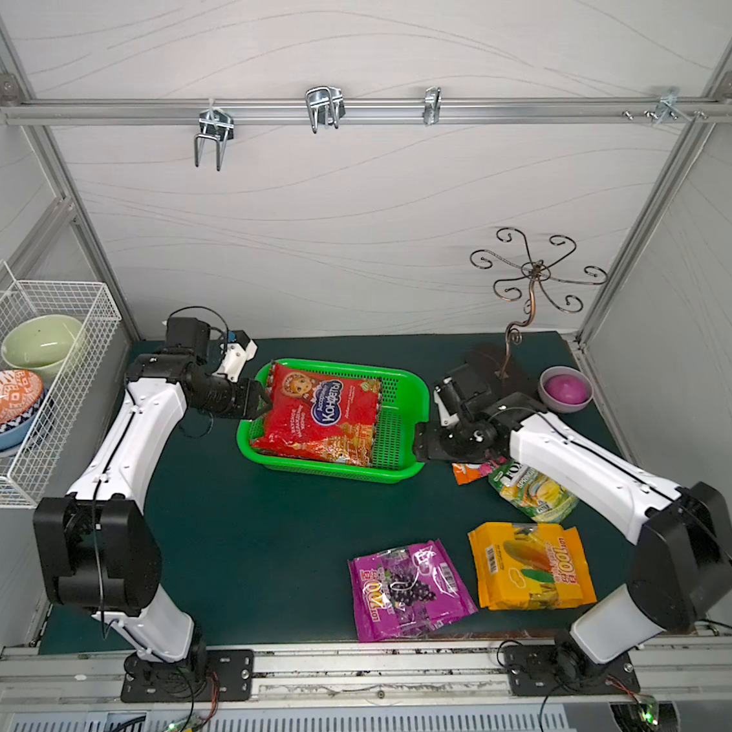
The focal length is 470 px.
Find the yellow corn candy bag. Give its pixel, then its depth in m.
(519, 566), 0.810 m
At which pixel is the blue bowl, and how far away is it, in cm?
(8, 435), 57.9 cm
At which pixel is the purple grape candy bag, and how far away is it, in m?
(410, 590), 0.785 m
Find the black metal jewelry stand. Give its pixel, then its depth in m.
(535, 273), 0.912 m
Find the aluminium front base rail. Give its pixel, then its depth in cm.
(59, 675), 76.3 cm
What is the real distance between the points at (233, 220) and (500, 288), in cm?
57.3
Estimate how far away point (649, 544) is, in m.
0.445
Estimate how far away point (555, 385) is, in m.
1.076
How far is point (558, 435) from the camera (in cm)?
56.8
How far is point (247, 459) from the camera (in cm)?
91.1
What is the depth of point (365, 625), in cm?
77.4
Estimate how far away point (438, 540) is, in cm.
83.5
